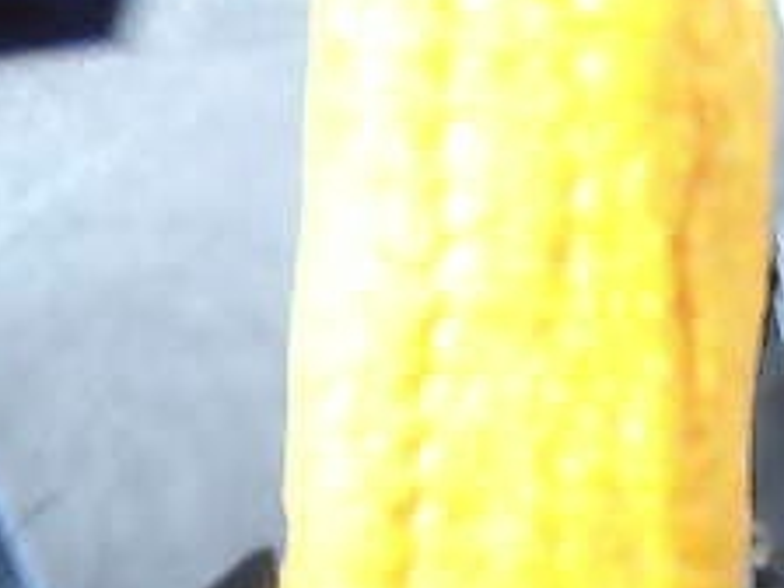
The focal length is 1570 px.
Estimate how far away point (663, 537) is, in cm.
10.1
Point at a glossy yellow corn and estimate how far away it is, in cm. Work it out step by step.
Pixel: (530, 330)
Edges: (291, 314), (762, 349)
Apparent span = sqrt((762 - 291)**2 + (349 - 314)**2) = 472 px
True span ~ 3.2 cm
Depth = focal length * true span / apparent span = 1570 * 3.2 / 472 = 10.6 cm
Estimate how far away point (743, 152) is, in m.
0.106
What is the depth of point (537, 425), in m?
0.100
